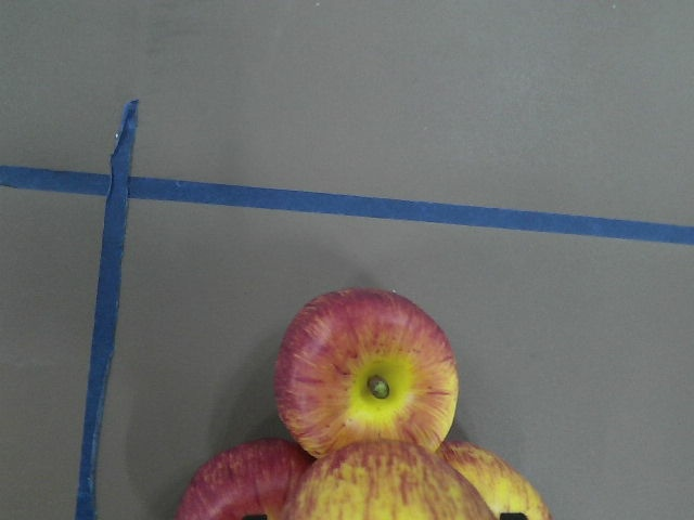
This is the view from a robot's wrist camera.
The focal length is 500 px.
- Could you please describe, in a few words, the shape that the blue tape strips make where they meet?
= A cross
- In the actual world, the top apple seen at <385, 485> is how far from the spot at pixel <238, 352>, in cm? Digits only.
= 10.5
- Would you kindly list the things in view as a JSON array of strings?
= ["apples", "blue tape", "grey surface", "dark gripper tips"]
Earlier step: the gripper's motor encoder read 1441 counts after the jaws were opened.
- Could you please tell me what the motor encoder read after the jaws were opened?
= The motor encoder read 1441 counts.
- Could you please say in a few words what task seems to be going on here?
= Picking up or stacking apples
